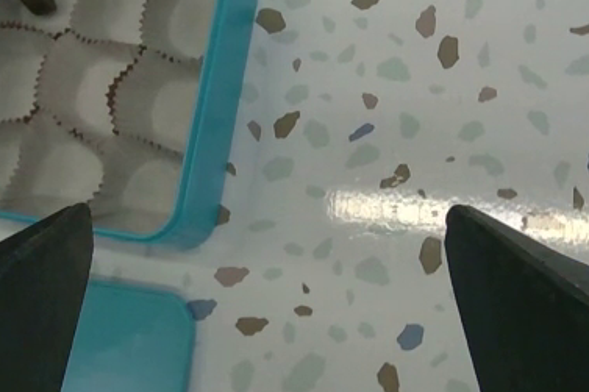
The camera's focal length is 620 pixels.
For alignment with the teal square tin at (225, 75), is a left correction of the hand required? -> yep
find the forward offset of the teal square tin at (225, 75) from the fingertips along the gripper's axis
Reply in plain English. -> I'd say 17.9 cm.
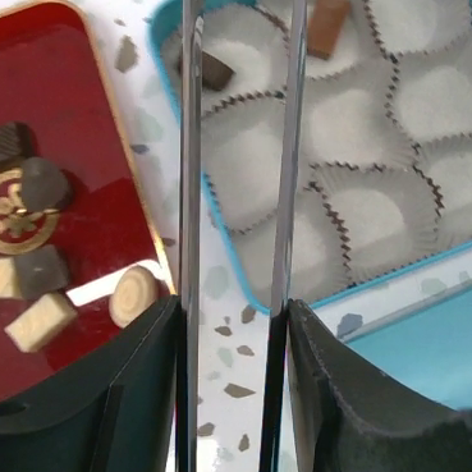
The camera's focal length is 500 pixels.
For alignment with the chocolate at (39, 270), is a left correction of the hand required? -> yep
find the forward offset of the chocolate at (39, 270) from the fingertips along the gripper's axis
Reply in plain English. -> I'd say 9.6 cm.
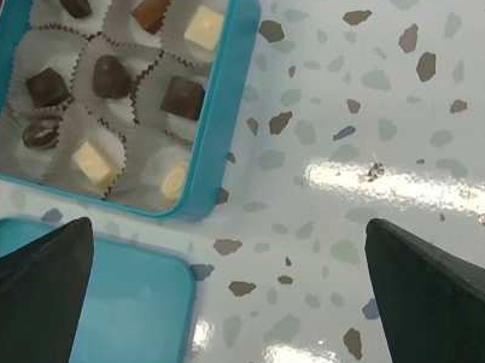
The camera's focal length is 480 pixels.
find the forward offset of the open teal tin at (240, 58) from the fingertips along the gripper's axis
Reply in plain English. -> I'd say 19.4 cm.
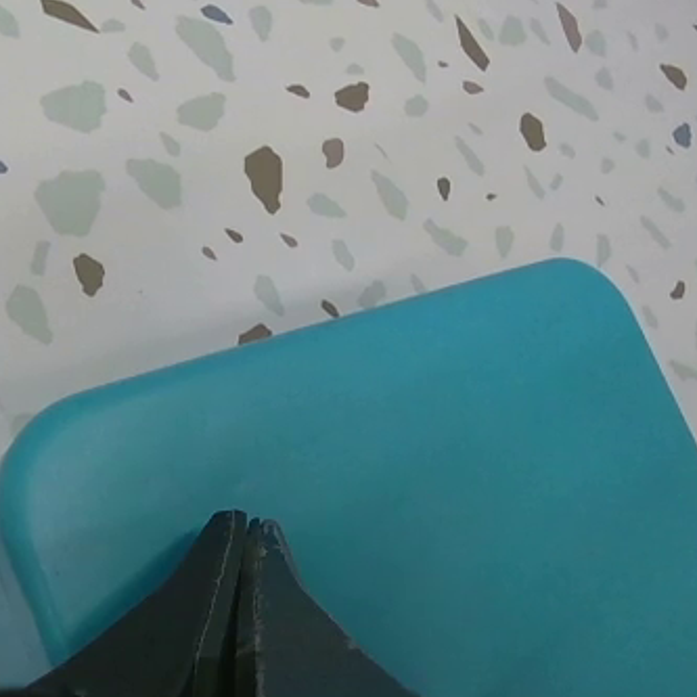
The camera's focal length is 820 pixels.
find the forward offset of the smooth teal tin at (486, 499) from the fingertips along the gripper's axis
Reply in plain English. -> I'd say 2.0 cm.
